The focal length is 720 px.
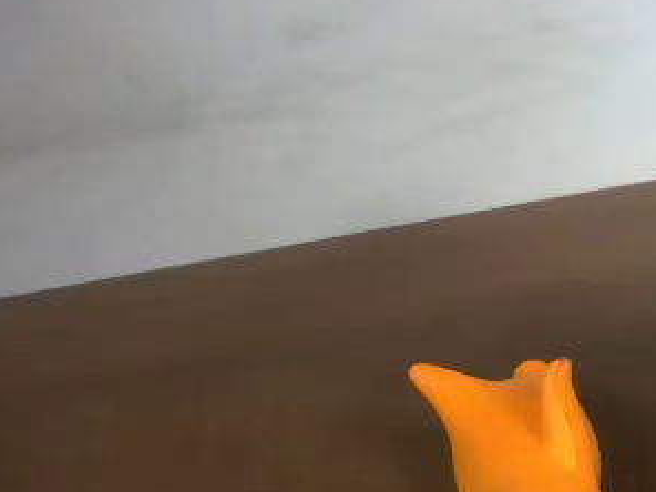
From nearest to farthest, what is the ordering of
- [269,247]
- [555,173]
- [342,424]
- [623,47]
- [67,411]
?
[342,424], [67,411], [623,47], [555,173], [269,247]

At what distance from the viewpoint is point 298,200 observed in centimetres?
62.9

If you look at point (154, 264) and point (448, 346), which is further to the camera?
point (154, 264)

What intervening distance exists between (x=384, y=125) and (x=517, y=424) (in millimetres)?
366

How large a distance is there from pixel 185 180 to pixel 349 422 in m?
0.30

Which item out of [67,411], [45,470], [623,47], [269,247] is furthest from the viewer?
[269,247]

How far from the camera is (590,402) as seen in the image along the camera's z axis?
359mm

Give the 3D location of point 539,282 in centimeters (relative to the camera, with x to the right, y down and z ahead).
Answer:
(14.7, 2.5, 48.5)

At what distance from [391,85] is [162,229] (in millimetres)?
229

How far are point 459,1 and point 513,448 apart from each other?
1.310ft

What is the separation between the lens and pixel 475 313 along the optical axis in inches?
18.47

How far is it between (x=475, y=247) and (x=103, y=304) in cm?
30.3

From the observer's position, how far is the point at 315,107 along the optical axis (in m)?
0.60

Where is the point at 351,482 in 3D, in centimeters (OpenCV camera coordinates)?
(1.2, 11.7, 35.4)

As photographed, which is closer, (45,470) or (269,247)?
(45,470)

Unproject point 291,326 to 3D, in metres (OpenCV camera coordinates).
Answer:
(-0.023, 0.057, 0.513)

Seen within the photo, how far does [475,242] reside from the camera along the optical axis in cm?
56.4

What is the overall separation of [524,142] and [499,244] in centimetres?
10.1

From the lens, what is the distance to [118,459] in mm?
422

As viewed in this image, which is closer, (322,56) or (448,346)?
(448,346)

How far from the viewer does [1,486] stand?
0.43 metres

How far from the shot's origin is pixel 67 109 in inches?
24.23

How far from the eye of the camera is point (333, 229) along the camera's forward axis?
636 millimetres
